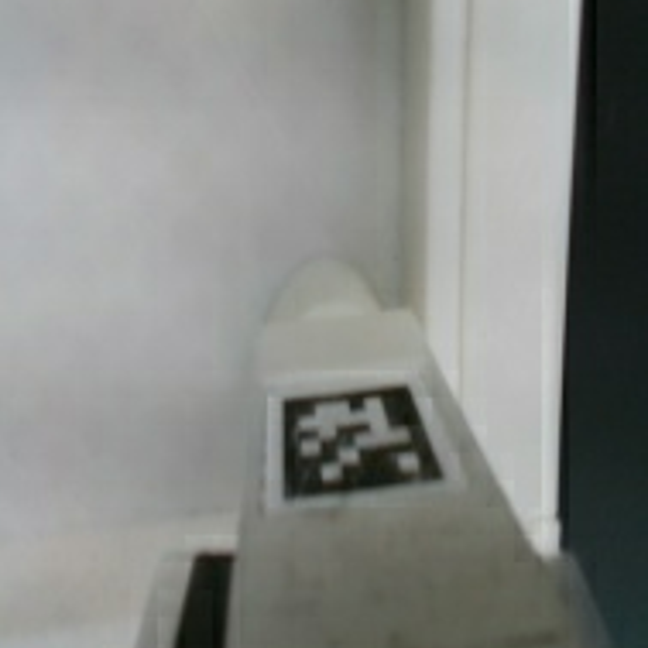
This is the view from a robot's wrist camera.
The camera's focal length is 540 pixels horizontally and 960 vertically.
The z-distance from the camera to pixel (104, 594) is 12.4 cm.
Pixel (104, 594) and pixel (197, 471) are 2.7 cm apart.
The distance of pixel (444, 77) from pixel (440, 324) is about 2.8 cm.
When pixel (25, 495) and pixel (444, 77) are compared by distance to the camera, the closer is pixel (444, 77).
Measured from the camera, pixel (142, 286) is 13.2 cm away.
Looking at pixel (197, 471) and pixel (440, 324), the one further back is pixel (197, 471).
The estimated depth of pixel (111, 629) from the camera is 11.8 cm.
